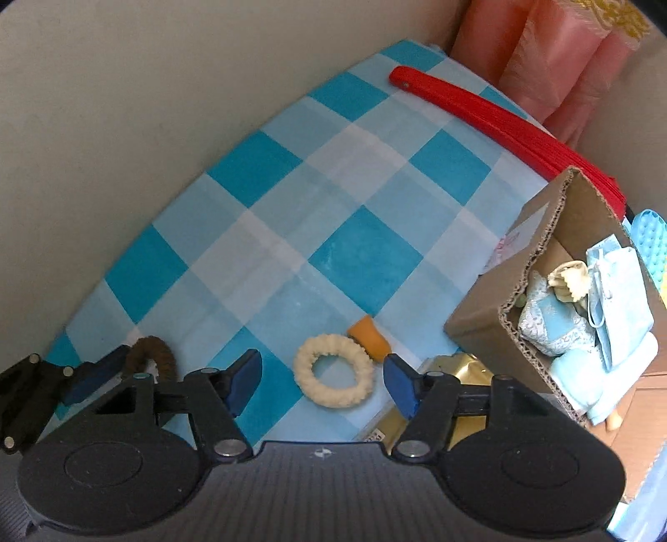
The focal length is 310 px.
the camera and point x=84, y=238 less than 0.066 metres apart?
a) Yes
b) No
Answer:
b) No
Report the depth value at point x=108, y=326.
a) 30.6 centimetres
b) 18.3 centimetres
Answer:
b) 18.3 centimetres
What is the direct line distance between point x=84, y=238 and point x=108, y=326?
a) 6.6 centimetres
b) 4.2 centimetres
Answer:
a) 6.6 centimetres
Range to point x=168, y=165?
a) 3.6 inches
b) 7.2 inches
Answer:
b) 7.2 inches
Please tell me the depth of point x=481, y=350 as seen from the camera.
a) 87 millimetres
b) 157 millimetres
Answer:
b) 157 millimetres
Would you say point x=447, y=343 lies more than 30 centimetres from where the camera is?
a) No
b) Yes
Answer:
a) No
